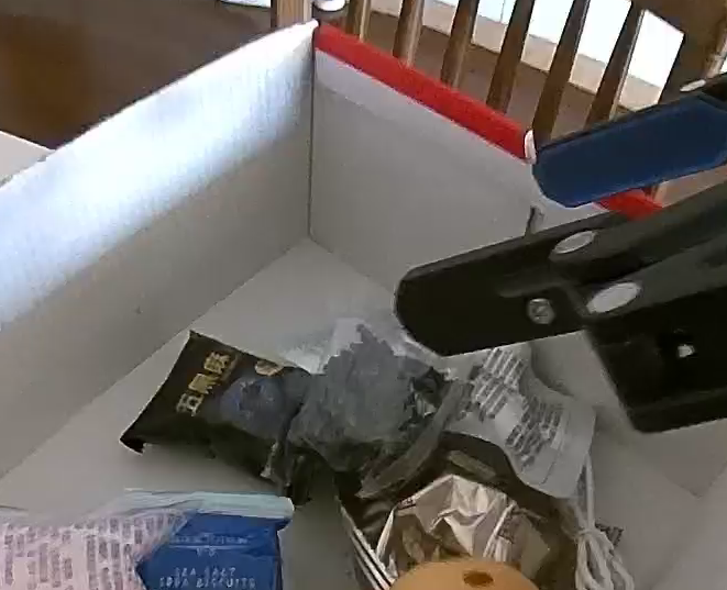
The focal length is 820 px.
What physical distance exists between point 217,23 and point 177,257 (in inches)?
70.91

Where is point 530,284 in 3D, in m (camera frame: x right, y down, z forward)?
(0.029, -0.002, 0.142)

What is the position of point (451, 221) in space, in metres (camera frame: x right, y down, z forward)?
(0.031, -0.027, 0.295)

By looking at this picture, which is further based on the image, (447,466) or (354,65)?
(354,65)

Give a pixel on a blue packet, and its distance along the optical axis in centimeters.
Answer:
[210, 580], 20.7 centimeters

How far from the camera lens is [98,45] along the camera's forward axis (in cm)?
186.0

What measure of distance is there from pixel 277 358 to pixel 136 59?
5.514 ft

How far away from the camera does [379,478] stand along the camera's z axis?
0.743 feet

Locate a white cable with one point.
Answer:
(593,559)

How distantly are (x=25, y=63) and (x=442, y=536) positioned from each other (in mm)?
1881

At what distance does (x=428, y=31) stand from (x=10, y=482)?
1811mm

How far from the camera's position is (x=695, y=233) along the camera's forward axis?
0.367 feet

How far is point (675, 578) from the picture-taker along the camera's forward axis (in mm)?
232

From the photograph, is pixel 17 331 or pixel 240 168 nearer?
pixel 17 331

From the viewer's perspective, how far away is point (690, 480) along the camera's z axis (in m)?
0.28

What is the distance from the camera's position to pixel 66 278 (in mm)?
252

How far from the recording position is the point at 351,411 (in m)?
0.23

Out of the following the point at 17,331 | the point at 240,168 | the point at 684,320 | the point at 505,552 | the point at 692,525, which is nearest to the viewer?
the point at 684,320

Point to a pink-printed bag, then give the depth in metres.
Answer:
[23, 570], 0.162 metres

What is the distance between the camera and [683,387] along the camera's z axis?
10.3cm
